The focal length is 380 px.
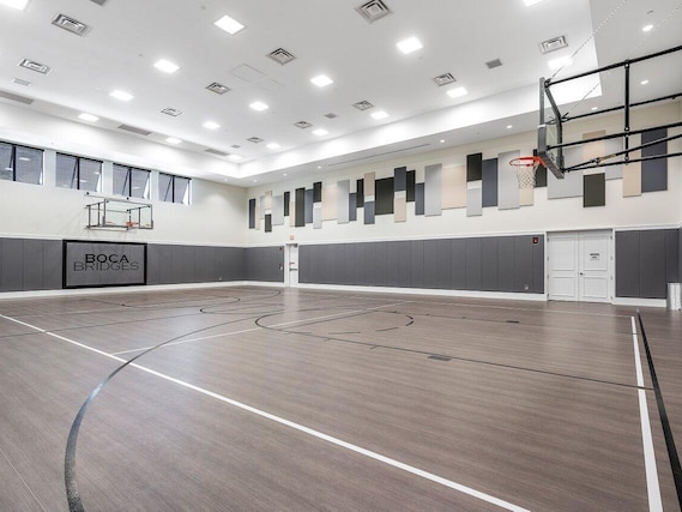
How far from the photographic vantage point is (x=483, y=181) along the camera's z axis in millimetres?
12968

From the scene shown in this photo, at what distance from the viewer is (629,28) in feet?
22.3

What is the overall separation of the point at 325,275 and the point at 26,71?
1196 centimetres

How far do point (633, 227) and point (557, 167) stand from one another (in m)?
5.40

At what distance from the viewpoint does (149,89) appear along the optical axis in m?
11.0

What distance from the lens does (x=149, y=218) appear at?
17.2 meters

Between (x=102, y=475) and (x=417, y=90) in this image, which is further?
(x=417, y=90)

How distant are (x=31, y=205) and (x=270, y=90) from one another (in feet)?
32.9

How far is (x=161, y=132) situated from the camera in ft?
47.4

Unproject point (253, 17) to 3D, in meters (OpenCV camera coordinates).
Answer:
(-1.77, -4.88, 7.79)

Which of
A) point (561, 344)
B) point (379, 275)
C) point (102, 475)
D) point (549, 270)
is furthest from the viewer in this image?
point (379, 275)

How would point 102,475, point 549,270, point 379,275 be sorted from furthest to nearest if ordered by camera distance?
point 379,275, point 549,270, point 102,475

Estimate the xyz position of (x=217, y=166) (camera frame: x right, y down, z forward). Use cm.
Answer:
(-574, -421, 1790)

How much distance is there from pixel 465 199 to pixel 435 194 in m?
1.21

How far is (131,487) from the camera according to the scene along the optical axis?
2062 millimetres

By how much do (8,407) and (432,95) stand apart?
445 inches

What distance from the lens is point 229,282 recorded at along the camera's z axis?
2035 centimetres

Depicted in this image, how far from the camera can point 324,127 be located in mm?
13923

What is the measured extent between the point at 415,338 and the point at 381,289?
9.91m

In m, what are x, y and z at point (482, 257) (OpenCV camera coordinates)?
(4.99, 0.04, 13.02)

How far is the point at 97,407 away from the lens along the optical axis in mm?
3212

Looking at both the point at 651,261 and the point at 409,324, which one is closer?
the point at 409,324
